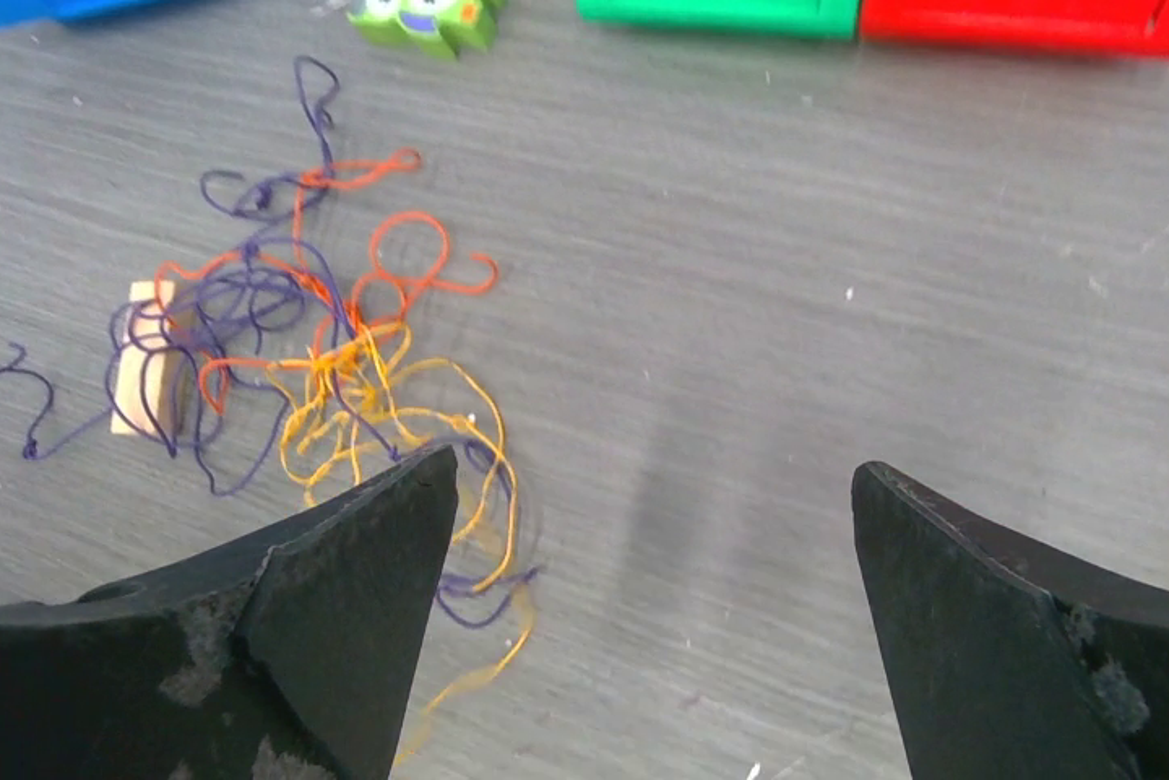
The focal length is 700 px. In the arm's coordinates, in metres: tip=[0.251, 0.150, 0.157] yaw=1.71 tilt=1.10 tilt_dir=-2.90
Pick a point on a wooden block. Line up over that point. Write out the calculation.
Wooden block: at (151, 372)
Going straight down, the gripper lands at: (727, 505)
Error right in the image ≈ -0.273 m
Error up in the image ≈ 0.062 m
Image right, in the arm's axes = (cos(yaw), sin(yaw)) = (cos(1.71), sin(1.71)) = (-0.139, 0.990)
Image up, in the arm's axes = (-sin(yaw), cos(yaw)) = (-0.990, -0.139)
Move = error right × image right + error up × image up = -0.273 × (-0.139, 0.990) + 0.062 × (-0.990, -0.139) = (-0.023, -0.279) m
Target = tip + move = (0.251, 0.150) + (-0.023, -0.279) = (0.228, -0.129) m
Distance to move = √((-0.023)² + (-0.279)²) = 0.280 m
Lined up before moving (within 0.02 m)? 0.280 ≥ 0.02, so no
